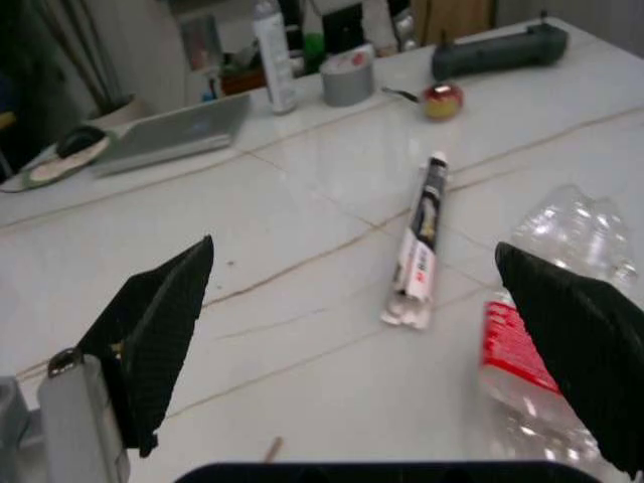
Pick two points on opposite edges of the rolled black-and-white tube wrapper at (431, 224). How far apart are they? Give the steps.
Actual span ≈ 17.3 cm
Endpoints: (403, 324), (448, 167)
Apparent span = √((448 - 403)² + (324 - 167)²) = 163 px
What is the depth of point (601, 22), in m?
0.85
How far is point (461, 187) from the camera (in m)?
0.39
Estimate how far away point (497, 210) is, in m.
0.35
